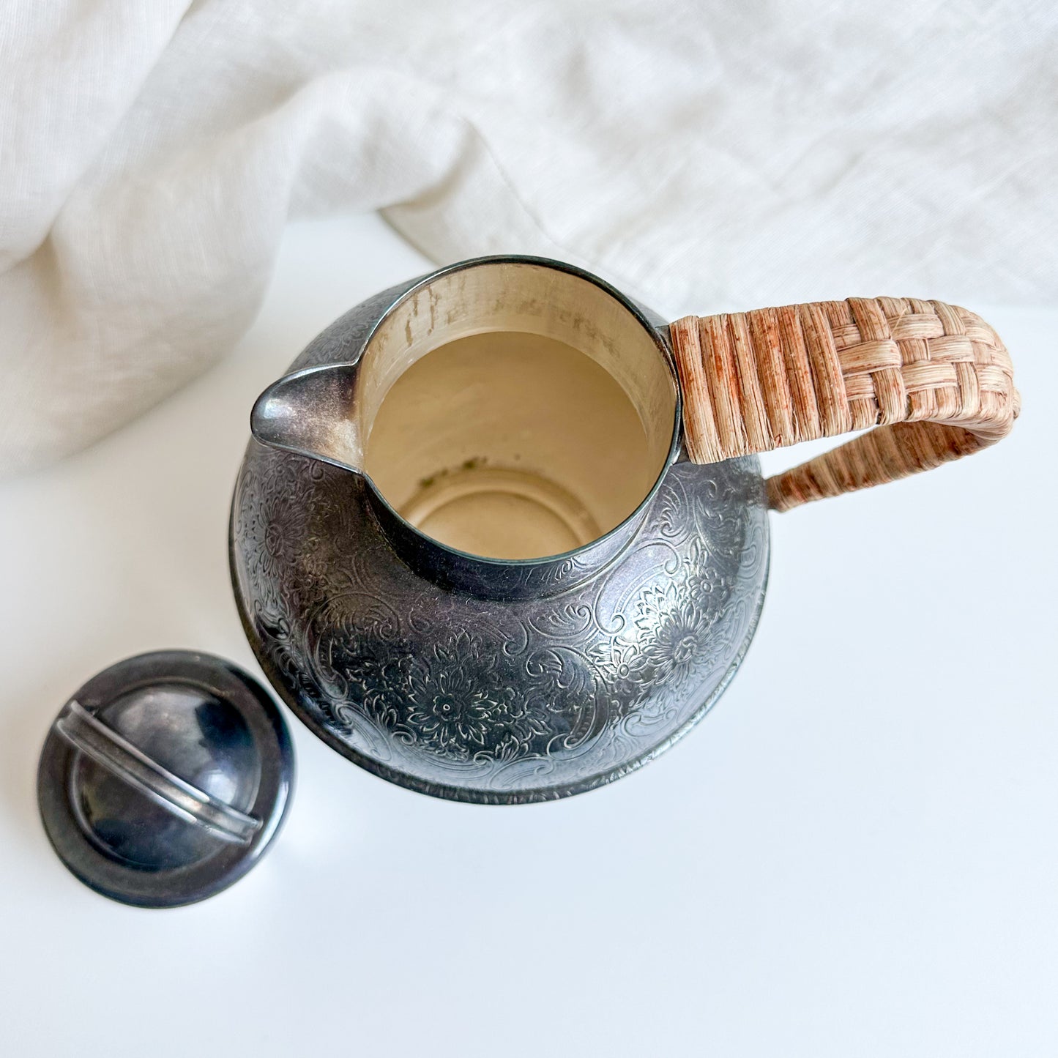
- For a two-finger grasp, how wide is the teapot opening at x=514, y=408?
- 7.9 centimeters
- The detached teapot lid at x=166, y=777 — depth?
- 40.9 centimeters
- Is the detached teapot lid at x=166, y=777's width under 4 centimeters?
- no
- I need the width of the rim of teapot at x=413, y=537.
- 7.2 centimeters
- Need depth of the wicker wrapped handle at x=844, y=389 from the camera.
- 32.8 centimeters
